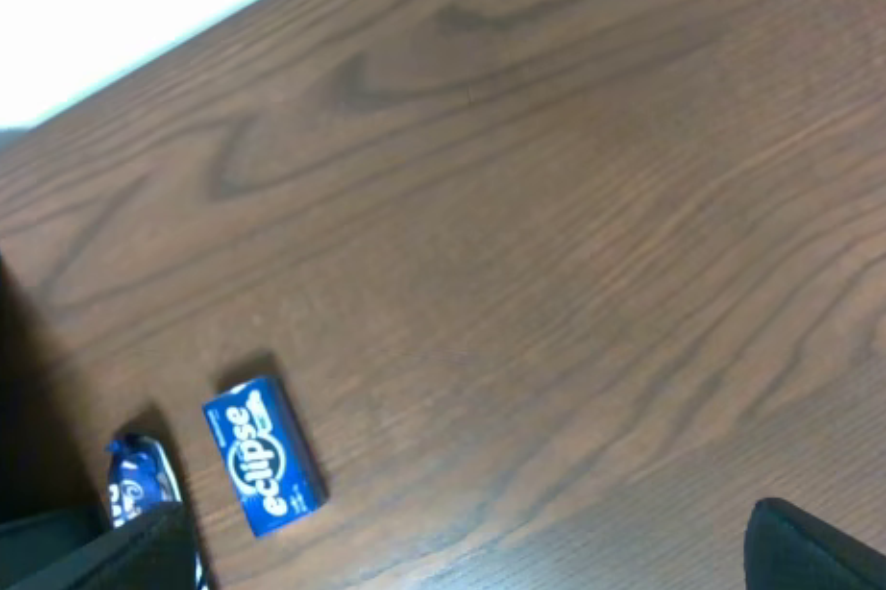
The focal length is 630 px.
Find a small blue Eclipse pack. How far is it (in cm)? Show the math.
Location: (264, 450)
Edges: (237, 387), (293, 520)
Apparent size = sqrt((293 - 237)**2 + (520 - 387)**2) = 144 px
Physical size ~ 7.6 cm
Depth = focal length * physical size / apparent size = 630 * 7.6 / 144 = 33.2 cm
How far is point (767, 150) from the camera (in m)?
0.34
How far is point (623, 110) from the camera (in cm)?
35.0
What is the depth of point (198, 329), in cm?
36.3
